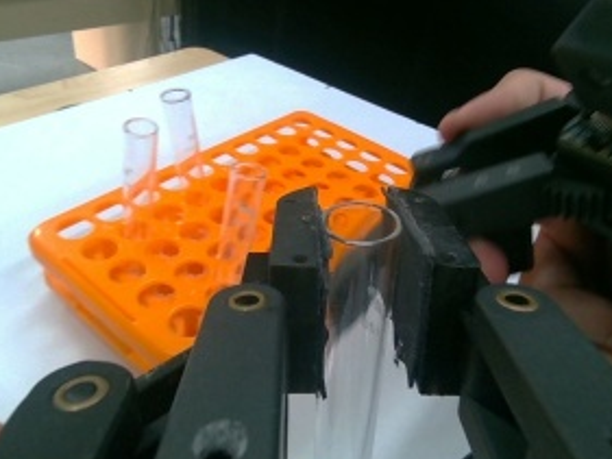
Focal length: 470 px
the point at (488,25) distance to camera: 1.007 meters
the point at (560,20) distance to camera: 0.918 meters
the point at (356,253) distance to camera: 0.088 meters
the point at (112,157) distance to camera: 0.392 meters
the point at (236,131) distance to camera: 0.456 meters
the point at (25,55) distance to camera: 2.166 meters
